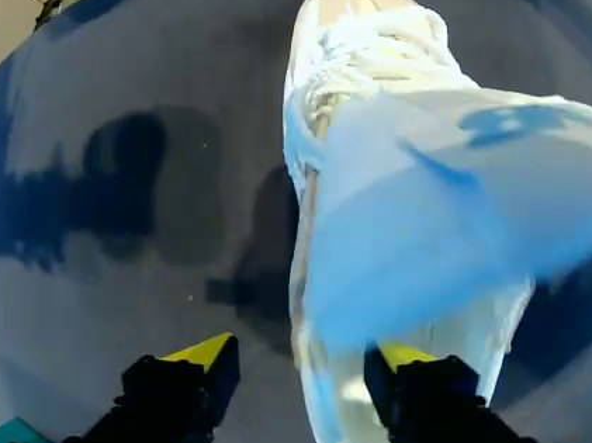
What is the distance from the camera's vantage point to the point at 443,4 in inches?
6.69

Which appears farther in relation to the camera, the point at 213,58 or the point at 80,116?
the point at 80,116

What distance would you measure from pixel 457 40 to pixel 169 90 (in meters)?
0.224

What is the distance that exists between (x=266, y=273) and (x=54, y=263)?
224 mm

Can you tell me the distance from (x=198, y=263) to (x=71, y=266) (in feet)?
0.476

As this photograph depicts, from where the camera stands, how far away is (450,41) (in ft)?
0.559

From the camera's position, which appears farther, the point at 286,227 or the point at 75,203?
the point at 75,203

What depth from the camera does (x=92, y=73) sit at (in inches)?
8.40

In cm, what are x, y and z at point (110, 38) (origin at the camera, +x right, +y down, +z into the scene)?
(-18.5, -18.1, 21.1)

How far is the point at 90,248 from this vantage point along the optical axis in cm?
21.3

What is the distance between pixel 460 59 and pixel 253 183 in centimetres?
17.6

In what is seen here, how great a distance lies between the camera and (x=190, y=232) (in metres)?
0.198

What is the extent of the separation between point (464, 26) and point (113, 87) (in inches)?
11.77

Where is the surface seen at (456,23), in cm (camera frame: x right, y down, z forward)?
(12.4, -15.5, 16.9)

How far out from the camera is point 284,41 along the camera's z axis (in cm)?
18.7

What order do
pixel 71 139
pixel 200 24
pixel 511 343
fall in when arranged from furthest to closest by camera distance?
pixel 71 139 → pixel 200 24 → pixel 511 343

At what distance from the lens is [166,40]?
20.1 centimetres

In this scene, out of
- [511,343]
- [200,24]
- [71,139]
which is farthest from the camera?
[71,139]

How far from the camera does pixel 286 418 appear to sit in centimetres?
19.0

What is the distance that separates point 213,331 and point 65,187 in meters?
0.194

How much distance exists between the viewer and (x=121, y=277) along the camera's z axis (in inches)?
8.18

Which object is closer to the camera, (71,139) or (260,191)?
(260,191)

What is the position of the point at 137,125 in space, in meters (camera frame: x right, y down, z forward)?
(-0.127, -0.076, 0.204)
